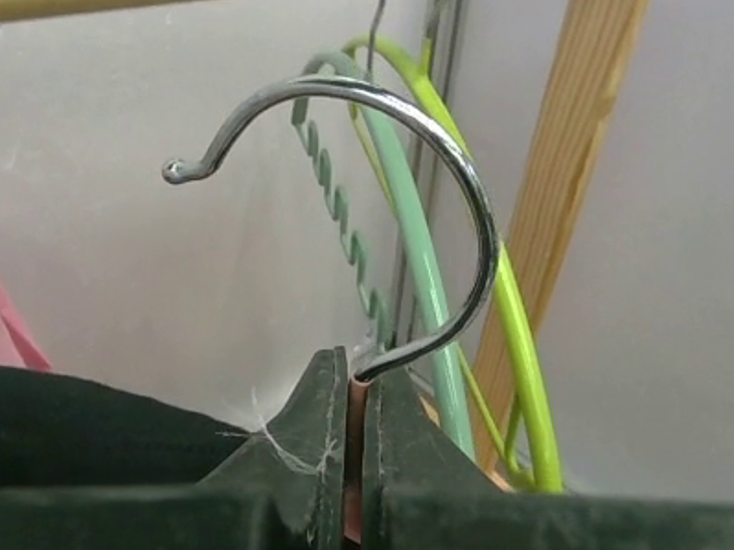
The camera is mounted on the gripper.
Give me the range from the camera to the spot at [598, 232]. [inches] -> roughly 27.4in
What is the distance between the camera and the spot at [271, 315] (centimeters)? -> roughly 78.6cm
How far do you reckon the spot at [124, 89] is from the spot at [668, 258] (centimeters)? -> roughly 48.5cm
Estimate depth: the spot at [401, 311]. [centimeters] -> roughly 93.9cm
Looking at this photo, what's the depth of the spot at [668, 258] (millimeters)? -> roughly 652mm
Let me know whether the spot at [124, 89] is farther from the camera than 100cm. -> no
